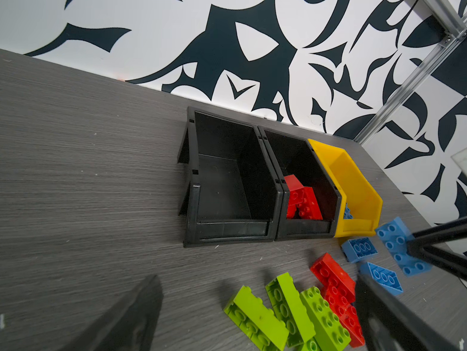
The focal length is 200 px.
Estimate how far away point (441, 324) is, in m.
0.360
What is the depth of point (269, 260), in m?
0.290
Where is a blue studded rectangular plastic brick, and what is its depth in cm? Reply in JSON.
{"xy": [393, 233], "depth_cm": 26.2}
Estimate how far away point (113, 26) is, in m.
0.386
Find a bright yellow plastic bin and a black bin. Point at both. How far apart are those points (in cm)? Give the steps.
Bright yellow plastic bin: at (361, 197), depth ≈ 41.7 cm
Black bin: at (233, 193), depth ≈ 34.3 cm
Offset across the image ≈ 25.7 cm
Depth offset = 41.7 - 34.3 = 7.4 cm
Total distance = sqrt(offset across the image^2 + depth offset^2) = sqrt(25.7^2 + 7.4^2) = 26.7 cm
